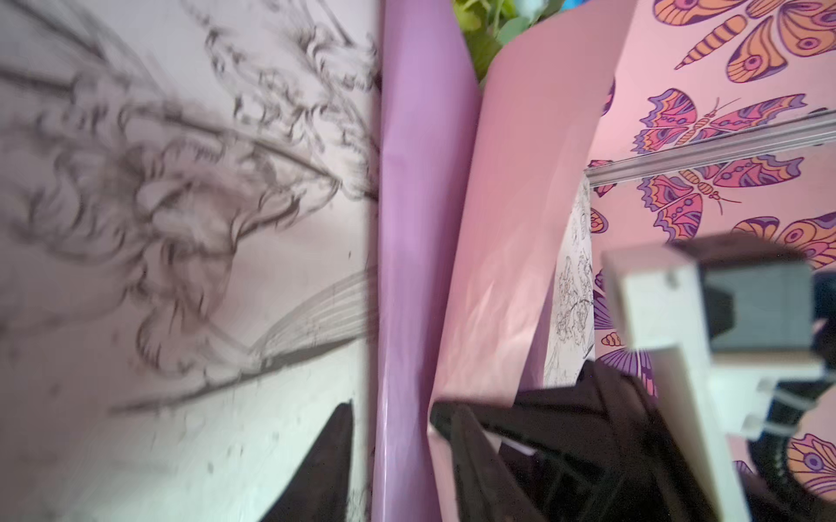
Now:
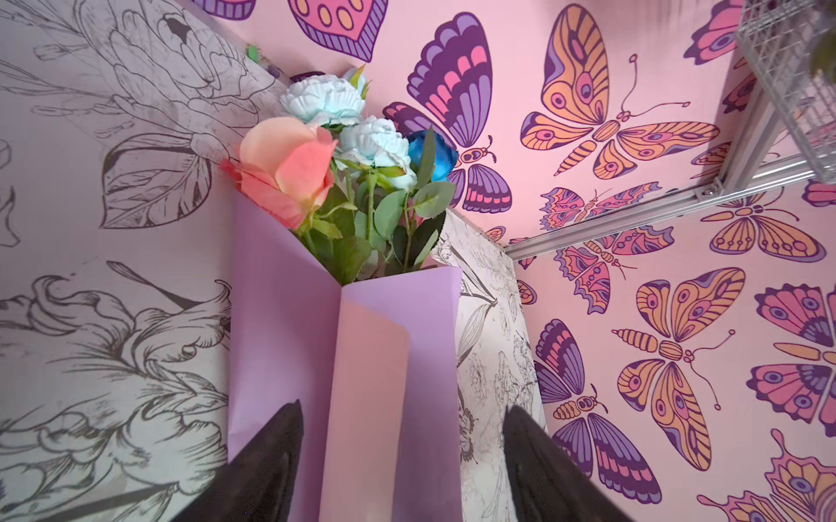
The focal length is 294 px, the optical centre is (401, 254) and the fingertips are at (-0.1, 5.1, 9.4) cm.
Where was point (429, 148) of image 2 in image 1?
out of view
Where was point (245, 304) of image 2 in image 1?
[402, 49]
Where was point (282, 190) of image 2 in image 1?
out of view
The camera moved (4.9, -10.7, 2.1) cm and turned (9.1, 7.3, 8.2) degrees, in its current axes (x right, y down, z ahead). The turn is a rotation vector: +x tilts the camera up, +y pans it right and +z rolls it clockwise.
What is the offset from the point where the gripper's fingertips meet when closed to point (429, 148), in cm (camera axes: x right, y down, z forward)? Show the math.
Match in image 1: out of view, so can't triangulate
Estimated depth ~ 27.2 cm
Right of the camera ~ 2.6 cm
Down from the camera ~ -9.2 cm
From the fingertips = (right, down, depth) - fingertips = (2.6, -9.2, 27.2) - (-0.1, 5.1, 9.4) = (2.7, -14.3, 17.8) cm
If I closed now, would that point be between the fingertips? no
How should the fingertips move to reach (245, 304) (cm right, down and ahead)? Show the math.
Match in image 1: (402, 49)
Lens distortion: small, but non-square pixels can throw off triangulation
Estimated depth ~ 17.4 cm
Right of the camera ~ -9.2 cm
Down from the camera ~ 2.7 cm
From the fingertips = (right, down, depth) - fingertips = (-9.2, 2.7, 17.4) - (-0.1, 5.1, 9.4) = (-9.1, -2.4, 8.0) cm
If I closed now, would that point be between the fingertips? no
